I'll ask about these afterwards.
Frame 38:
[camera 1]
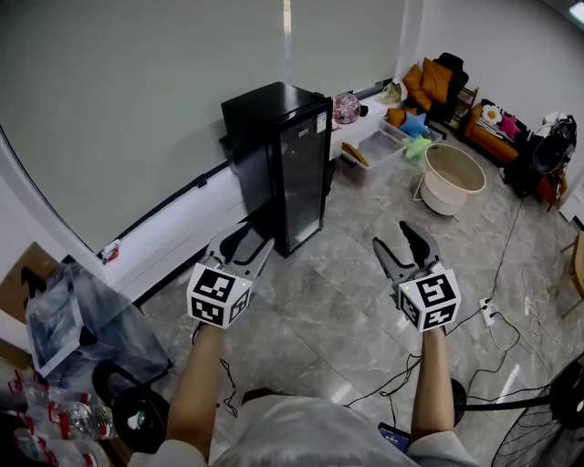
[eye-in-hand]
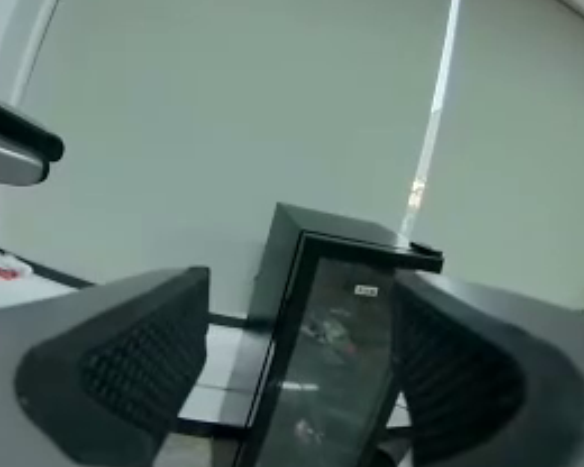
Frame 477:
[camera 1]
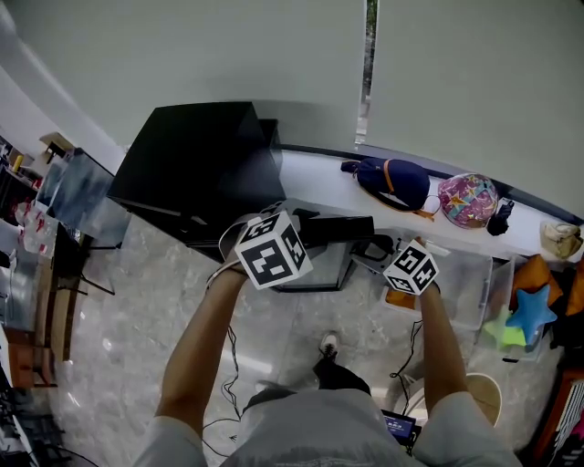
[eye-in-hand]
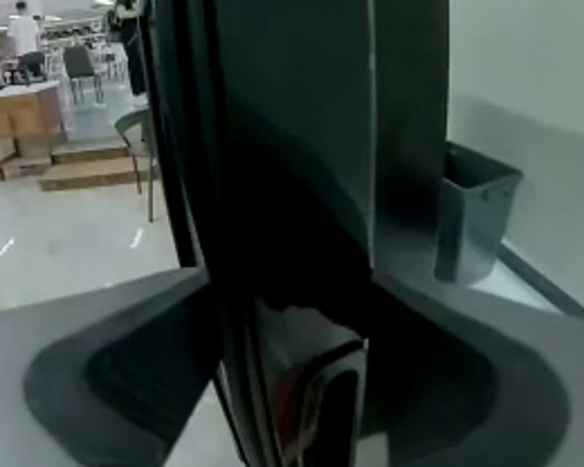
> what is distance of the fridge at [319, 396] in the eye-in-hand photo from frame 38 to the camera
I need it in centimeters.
about 96 cm
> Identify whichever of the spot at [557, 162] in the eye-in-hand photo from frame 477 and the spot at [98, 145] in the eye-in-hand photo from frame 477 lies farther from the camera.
the spot at [98, 145] in the eye-in-hand photo from frame 477
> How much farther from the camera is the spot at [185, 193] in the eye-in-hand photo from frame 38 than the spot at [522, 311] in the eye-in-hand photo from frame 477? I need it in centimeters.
125 cm
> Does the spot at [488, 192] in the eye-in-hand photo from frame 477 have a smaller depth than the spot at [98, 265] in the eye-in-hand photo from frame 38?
yes
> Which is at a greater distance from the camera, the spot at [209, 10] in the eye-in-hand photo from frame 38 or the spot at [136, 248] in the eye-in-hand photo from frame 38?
the spot at [136, 248] in the eye-in-hand photo from frame 38
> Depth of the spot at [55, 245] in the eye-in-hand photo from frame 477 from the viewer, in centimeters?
about 183 cm
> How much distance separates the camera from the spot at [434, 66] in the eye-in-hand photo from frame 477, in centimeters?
about 42 cm
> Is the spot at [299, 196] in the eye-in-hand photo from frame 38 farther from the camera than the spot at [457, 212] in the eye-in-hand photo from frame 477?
yes
